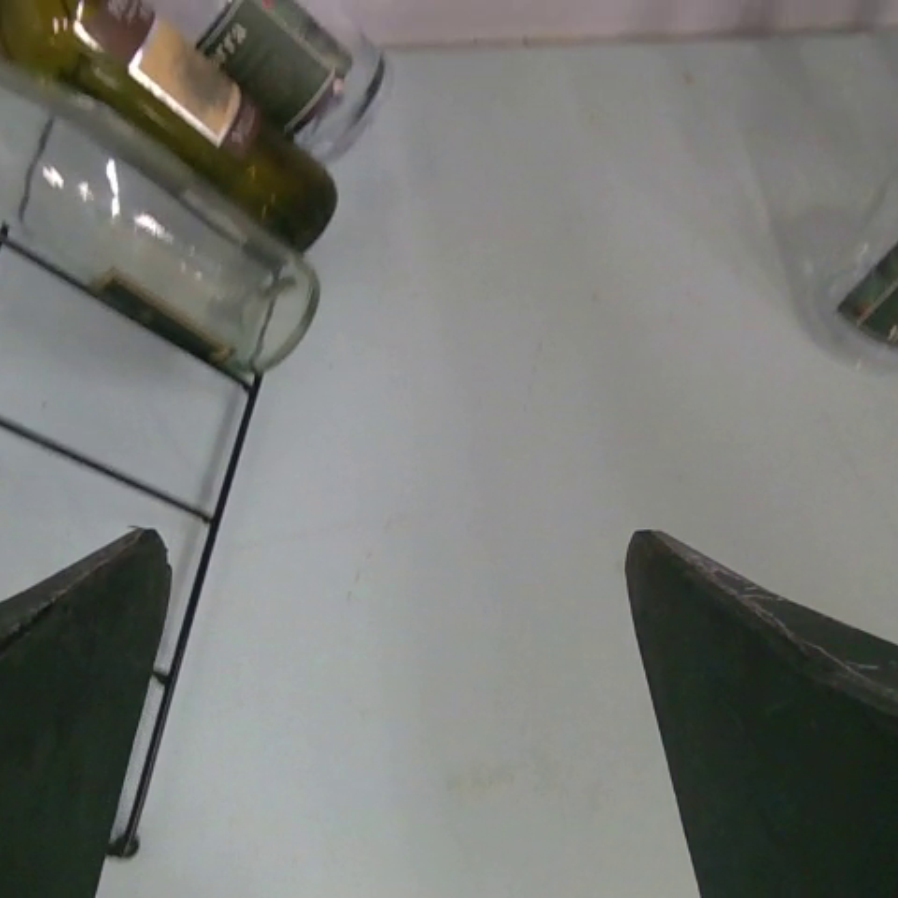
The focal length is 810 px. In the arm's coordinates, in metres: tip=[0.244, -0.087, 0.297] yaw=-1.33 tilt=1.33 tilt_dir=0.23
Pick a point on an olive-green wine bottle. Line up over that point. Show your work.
Olive-green wine bottle: pixel (202, 124)
Going straight down, the gripper lands at: (380, 733)
Offset right in the picture ≈ -0.099 m
Offset up in the picture ≈ 0.302 m
Picture right, in the arm's axes = (cos(yaw), sin(yaw)) = (cos(-1.33), sin(-1.33)) = (0.238, -0.971)
Picture up, in the arm's axes = (-sin(yaw), cos(yaw)) = (0.971, 0.238)
Move = offset right × picture right + offset up × picture up = -0.099 × (0.238, -0.971) + 0.302 × (0.971, 0.238) = (0.270, 0.168) m
Target = tip + move = (0.244, -0.087) + (0.270, 0.168) = (0.514, 0.081) m
Length of the move = √(0.270² + 0.168²) = 0.318 m
Lined up before the move (within 0.02 m)? 0.318 ≥ 0.02, so no
